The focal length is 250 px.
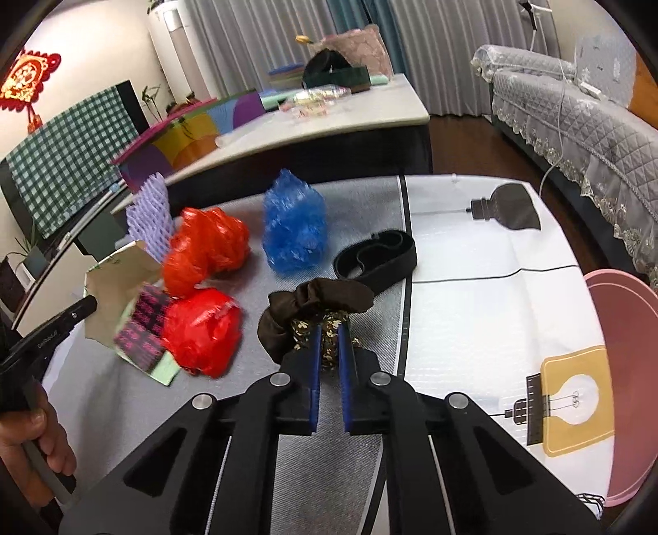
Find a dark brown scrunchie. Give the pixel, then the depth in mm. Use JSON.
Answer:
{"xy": [313, 309], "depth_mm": 129}

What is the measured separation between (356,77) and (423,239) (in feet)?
1.390

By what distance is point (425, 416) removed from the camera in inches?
2.50

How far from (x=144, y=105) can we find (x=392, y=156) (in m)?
2.010

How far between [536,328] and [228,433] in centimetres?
16.8

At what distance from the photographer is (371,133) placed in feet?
0.637

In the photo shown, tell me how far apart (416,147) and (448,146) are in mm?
1191

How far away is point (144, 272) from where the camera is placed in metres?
0.235

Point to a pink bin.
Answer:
(625, 371)

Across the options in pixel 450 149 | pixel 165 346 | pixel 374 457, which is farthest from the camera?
pixel 450 149

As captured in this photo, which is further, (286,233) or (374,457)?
(286,233)

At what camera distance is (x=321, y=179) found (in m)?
0.236

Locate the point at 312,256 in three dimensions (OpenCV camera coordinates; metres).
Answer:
(-0.014, -0.012, 0.212)

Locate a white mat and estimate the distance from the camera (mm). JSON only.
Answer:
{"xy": [494, 288], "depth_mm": 147}

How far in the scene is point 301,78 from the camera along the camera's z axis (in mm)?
588

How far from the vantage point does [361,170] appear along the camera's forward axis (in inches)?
8.64

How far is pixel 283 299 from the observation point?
0.137m

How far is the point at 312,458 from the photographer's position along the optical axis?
0.113 metres

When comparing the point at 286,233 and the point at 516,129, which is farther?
the point at 516,129

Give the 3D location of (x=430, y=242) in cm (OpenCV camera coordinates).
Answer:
(8.4, -2.3, 19.5)
